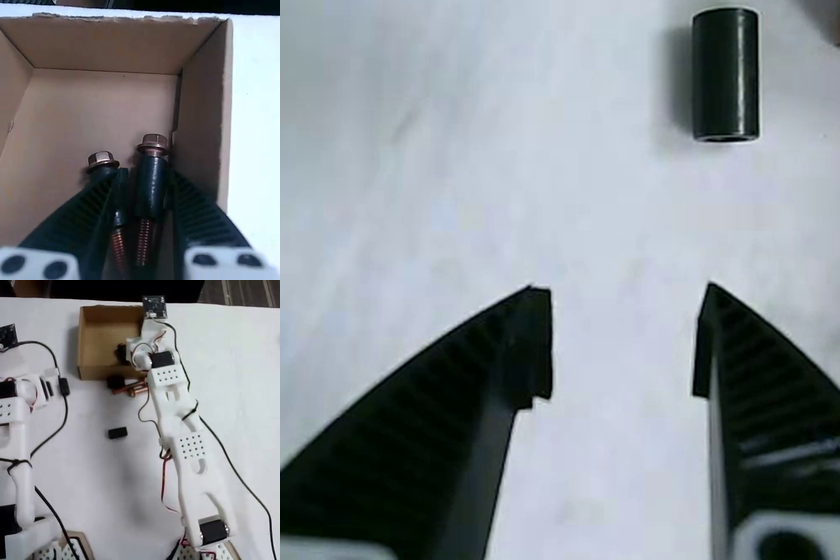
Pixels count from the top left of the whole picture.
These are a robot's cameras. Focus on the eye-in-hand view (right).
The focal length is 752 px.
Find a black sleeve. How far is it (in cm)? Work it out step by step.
Pixel: (727, 77)
Edge pixels: (725, 9), (725, 141)
Size in pixels = 141 - 9 = 132 px
Physical size ~ 3.7 cm
Distance from the camera = focal length * physical size / size in pixels = 752 * 3.7 / 132 = 21.1 cm
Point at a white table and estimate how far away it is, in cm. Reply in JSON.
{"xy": [307, 54], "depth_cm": 21.7}
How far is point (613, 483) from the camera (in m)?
0.217
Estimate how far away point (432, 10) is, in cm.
22.3
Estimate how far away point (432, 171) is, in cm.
21.8
